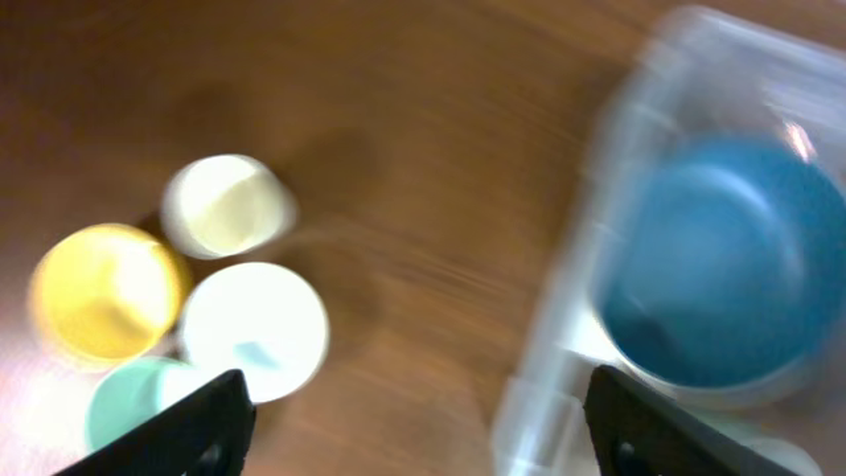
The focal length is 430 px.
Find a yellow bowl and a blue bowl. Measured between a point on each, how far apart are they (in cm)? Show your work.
Yellow bowl: pixel (110, 284), depth ≈ 41.2 cm
Blue bowl: pixel (721, 304), depth ≈ 38.2 cm
Gap across the image ≈ 57.0 cm
Depth gap = 41.2 - 38.2 = 3.0 cm
Distance = √(gap across the image² + depth gap²) = √(57.0² + 3.0²) = 57.1 cm
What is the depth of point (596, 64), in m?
0.41
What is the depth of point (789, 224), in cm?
36.6
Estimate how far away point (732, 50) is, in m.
0.29
